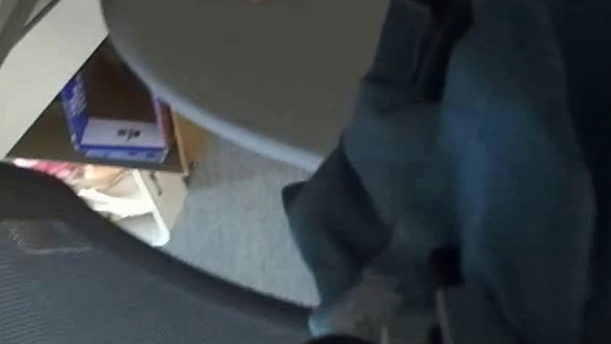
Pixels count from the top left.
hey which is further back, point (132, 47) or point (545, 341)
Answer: point (132, 47)
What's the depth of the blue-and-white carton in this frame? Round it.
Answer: roughly 1.5 m
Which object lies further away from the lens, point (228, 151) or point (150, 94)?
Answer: point (228, 151)
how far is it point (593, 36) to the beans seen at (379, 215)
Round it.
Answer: I can't find the beans in this picture.
